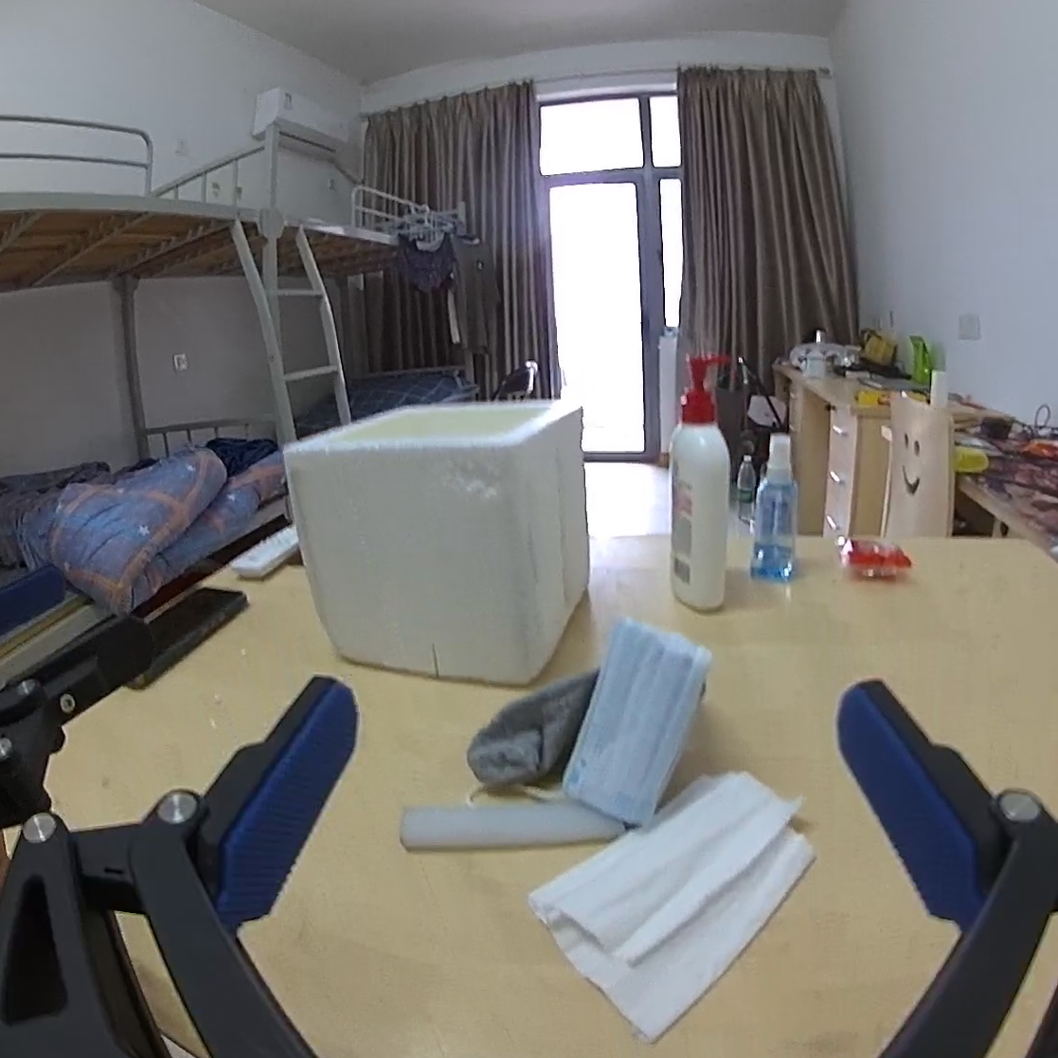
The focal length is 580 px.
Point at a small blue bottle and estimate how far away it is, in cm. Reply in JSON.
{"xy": [774, 524], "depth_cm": 49.3}
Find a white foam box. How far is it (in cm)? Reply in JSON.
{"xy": [443, 544], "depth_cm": 34.0}
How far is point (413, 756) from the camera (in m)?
0.300
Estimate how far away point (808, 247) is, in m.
3.202
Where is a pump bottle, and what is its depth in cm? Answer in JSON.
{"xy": [699, 516], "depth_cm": 43.3}
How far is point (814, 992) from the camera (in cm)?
15.2
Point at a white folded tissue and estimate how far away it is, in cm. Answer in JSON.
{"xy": [676, 890], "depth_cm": 20.0}
